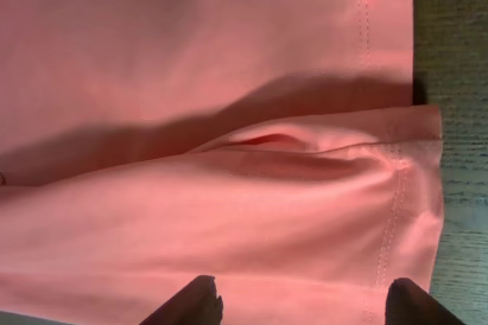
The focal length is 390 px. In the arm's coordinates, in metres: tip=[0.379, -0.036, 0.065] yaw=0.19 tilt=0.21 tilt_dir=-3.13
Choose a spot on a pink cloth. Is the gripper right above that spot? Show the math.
Pink cloth: at (169, 83)
Going straight down, the gripper lands at: (332, 196)
Gap right in the picture ≈ -0.069 m
Gap up in the picture ≈ 0.036 m
Picture right, in the arm's axes = (cos(yaw), sin(yaw)) = (cos(0.19), sin(0.19)) = (0.982, 0.189)
Picture up, in the arm's axes = (-sin(yaw), cos(yaw)) = (-0.189, 0.982)
Move = gap right × picture right + gap up × picture up = -0.069 × (0.982, 0.189) + 0.036 × (-0.189, 0.982) = (-0.075, 0.022) m
Target = tip + move = (0.379, -0.036) + (-0.075, 0.022) = (0.304, -0.014) m
Distance to move = √((-0.075)² + 0.022²) = 0.078 m
Lined up (within 0.02 m)? 0.078 ≥ 0.02, so no
